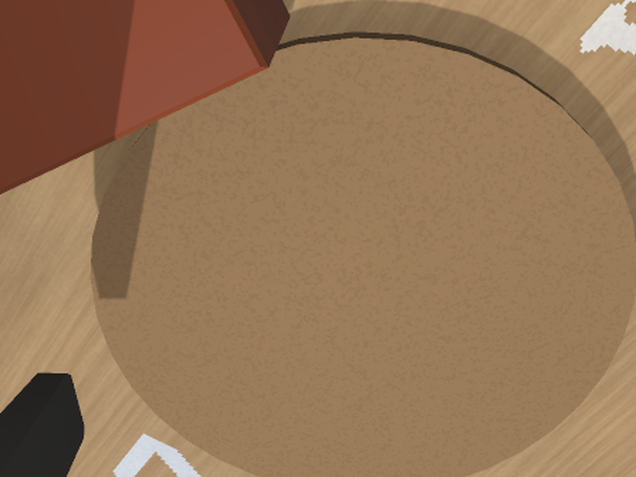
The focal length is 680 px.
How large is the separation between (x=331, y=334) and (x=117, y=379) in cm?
4.7

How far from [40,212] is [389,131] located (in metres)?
0.064

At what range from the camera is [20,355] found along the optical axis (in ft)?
0.457

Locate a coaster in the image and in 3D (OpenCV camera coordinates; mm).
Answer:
(365, 264), at (9, 5, 120)

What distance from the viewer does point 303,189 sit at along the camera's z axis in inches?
4.46

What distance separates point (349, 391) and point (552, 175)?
0.190ft

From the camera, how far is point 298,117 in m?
0.107

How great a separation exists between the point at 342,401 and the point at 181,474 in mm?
45

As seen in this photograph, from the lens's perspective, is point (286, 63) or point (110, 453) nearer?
point (286, 63)

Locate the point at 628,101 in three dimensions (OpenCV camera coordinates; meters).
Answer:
(0.050, -0.022, 0.107)

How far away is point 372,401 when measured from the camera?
0.445 feet

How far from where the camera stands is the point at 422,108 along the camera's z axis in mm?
105

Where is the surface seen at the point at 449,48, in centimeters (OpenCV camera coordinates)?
(2.0, -2.9, 10.1)

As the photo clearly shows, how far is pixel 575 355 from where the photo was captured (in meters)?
0.128

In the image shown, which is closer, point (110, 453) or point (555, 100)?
point (555, 100)

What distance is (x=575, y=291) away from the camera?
12.0 centimetres

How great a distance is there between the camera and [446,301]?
12.3cm
